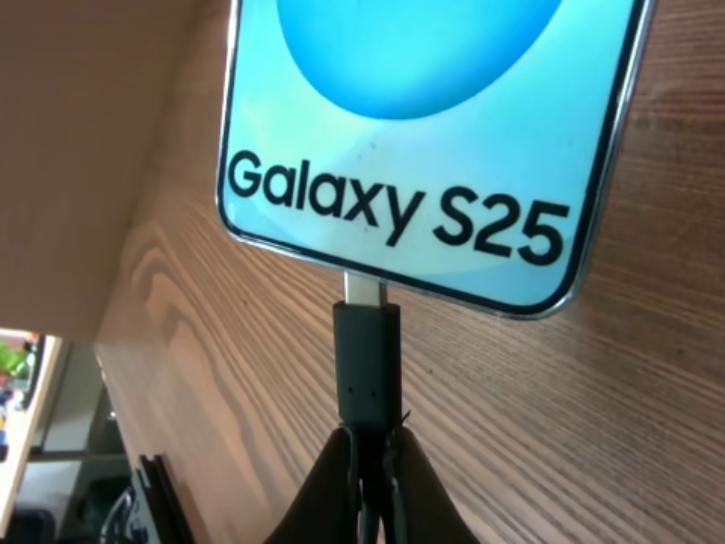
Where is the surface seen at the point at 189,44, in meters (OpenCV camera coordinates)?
(-0.245, -0.323, 0.697)

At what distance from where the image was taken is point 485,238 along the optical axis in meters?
0.072

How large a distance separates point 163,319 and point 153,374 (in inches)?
2.32

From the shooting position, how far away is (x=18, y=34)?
59.8 centimetres

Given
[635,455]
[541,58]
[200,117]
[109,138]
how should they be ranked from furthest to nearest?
[109,138], [200,117], [635,455], [541,58]

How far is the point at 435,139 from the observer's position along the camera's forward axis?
0.075m

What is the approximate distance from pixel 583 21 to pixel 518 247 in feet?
0.101

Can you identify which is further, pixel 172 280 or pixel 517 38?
pixel 172 280

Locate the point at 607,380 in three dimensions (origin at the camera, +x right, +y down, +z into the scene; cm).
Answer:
(8.5, 3.7, 16.7)

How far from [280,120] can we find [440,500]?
0.068 metres

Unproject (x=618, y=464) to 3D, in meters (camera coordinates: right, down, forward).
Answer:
(0.084, 0.063, 0.158)

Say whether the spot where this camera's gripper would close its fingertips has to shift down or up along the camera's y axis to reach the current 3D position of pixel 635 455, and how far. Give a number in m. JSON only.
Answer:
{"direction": "down", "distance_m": 0.025}

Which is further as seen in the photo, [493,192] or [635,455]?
[635,455]

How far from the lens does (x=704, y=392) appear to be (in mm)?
144

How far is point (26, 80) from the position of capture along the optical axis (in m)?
0.619

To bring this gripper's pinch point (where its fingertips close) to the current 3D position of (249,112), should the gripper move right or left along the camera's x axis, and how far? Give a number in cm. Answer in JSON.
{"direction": "left", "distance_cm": 2.3}

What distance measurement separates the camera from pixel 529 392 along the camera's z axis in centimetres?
18.8

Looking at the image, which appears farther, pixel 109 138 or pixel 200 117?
pixel 109 138

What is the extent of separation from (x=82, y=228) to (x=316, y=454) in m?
0.598

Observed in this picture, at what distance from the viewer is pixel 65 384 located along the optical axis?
2.001 meters

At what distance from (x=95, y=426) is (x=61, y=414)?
0.491ft

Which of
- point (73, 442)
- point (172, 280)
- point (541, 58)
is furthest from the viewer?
point (73, 442)

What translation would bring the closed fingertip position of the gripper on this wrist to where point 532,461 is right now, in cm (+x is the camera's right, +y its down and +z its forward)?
(6.2, 3.7, 8.7)

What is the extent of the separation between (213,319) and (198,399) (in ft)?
0.229

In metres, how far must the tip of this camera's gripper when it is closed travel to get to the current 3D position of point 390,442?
0.012

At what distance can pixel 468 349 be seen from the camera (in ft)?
0.706

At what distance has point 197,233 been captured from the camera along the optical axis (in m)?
0.517
